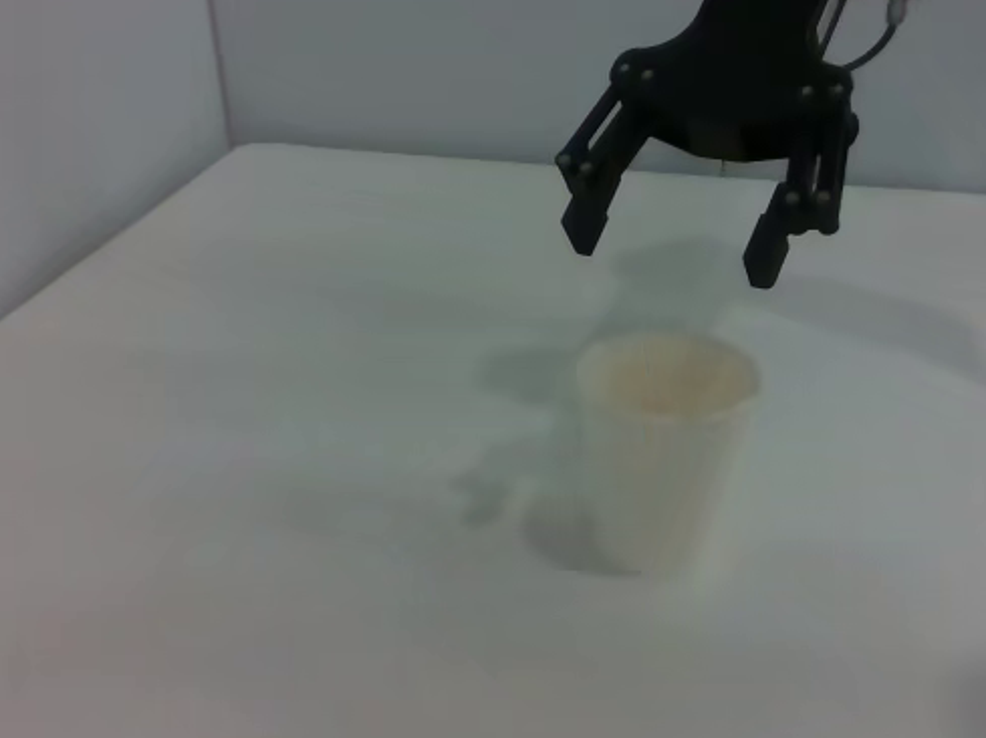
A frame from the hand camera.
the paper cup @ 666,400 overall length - 10 cm
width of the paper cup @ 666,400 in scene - 6 cm
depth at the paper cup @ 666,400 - 50 cm
